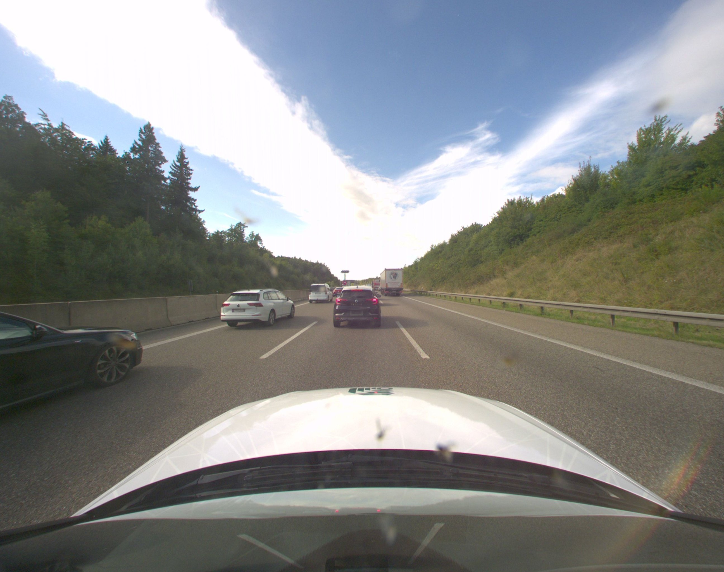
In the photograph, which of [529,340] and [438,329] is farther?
[438,329]

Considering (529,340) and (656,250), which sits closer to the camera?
(529,340)

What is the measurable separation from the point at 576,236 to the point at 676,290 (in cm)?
1583

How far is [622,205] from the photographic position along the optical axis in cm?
2420

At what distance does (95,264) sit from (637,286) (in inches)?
1822

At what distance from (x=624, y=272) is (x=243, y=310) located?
19121mm

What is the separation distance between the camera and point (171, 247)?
50.0 metres

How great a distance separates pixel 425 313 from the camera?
48.9 ft

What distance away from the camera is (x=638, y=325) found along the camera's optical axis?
10.7 metres

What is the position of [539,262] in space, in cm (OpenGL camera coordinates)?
(1659, 211, -2606)

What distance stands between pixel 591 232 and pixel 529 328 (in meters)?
19.3

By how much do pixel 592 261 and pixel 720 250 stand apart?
7025 mm

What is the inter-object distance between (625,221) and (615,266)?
785 cm

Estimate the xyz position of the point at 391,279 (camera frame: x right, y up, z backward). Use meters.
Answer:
(3.53, 0.74, -38.70)

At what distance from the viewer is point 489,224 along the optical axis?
60.6m

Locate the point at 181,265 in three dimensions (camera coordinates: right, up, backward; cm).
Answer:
(-2932, 297, -4271)

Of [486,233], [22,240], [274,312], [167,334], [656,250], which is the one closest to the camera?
[167,334]

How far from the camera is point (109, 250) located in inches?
1275

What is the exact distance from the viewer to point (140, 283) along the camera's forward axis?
34.3 meters

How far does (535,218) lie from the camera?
37669 millimetres

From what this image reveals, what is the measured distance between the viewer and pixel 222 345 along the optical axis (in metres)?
7.20

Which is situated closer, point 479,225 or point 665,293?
point 665,293

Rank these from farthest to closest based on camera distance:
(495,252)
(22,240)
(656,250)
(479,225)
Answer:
(479,225) → (495,252) → (22,240) → (656,250)
